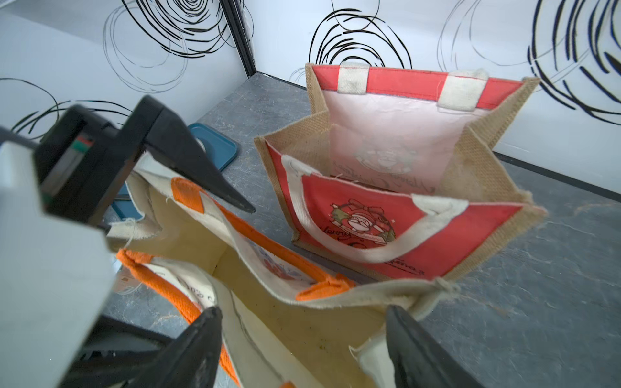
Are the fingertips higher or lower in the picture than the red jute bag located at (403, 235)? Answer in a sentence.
The fingertips are lower in the picture.

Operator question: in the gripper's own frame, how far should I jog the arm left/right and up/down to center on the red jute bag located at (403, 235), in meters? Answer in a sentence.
The in-plane displacement from the gripper axis to the red jute bag located at (403, 235) amounts to 0.099 m to the right and 0.047 m down.

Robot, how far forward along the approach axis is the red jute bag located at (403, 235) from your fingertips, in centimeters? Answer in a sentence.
The approach depth from the fingertips to the red jute bag located at (403, 235) is about 11.8 cm.

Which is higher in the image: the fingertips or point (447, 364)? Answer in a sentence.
The fingertips are higher in the image.

